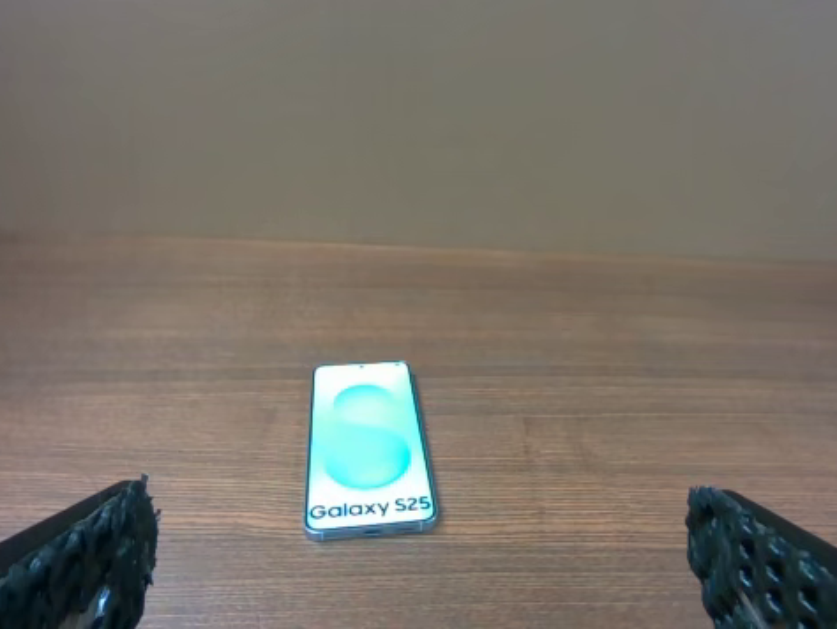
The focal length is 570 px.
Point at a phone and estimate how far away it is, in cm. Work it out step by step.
Pixel: (371, 495)
Edges: (307, 454), (425, 445)
Span in the image = sqrt((425 - 307)^2 + (454 - 445)^2) = 118 px
Actual span: about 7.0 cm
Depth = focal length * actual span / span in the image = 570 * 7.0 / 118 = 33.8 cm
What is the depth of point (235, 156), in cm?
58.0
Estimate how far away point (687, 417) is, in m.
0.395
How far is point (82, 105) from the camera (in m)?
0.551
